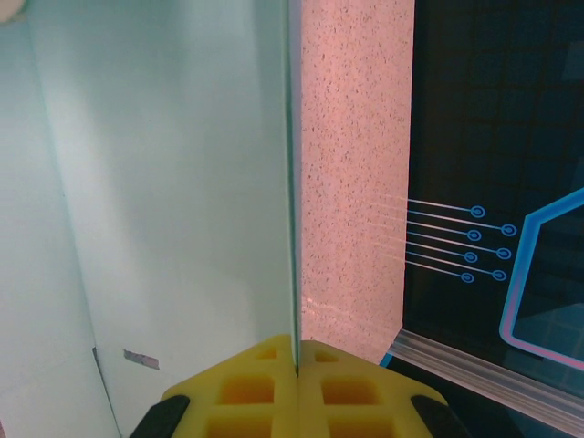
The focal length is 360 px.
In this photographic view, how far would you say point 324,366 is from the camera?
0.242 feet

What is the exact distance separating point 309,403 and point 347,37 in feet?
0.95

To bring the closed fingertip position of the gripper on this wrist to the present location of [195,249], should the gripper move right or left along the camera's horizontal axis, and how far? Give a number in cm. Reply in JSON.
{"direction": "left", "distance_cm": 4.8}

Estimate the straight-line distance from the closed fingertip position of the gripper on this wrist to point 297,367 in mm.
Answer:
20

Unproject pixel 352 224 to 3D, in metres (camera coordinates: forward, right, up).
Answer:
(0.368, 0.061, -0.002)

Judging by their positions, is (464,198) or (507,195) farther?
(464,198)

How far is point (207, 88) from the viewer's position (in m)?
0.15

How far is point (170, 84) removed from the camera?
15.3 cm

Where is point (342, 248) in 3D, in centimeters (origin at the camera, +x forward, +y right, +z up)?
(36.2, 5.0, -2.6)

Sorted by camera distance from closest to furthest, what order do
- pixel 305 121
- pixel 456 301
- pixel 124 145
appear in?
pixel 124 145
pixel 305 121
pixel 456 301

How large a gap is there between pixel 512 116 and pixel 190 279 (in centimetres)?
40.0

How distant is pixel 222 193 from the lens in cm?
16.3

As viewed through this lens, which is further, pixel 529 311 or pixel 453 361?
pixel 453 361

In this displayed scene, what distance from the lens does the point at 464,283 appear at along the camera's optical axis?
0.53 metres

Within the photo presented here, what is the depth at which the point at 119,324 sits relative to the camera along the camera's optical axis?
0.592 feet

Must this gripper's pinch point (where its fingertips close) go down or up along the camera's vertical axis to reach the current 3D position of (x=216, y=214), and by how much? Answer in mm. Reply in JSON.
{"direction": "up", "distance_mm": 38}

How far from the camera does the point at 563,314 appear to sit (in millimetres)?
468

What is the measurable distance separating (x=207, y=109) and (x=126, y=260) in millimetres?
83

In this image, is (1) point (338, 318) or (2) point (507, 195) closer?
(1) point (338, 318)

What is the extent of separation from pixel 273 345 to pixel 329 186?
24.1 centimetres

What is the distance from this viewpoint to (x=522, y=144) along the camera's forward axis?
15.96 inches

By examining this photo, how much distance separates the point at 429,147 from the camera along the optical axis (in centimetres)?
47.0

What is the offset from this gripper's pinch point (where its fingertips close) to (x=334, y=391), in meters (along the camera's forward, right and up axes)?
(-0.020, 0.007, 0.000)

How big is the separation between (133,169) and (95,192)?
0.02 metres

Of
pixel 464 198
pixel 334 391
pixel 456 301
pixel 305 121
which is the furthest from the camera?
pixel 456 301

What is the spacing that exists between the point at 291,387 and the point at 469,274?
0.52 meters

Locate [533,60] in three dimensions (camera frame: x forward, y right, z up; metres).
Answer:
(0.365, 0.248, 0.167)
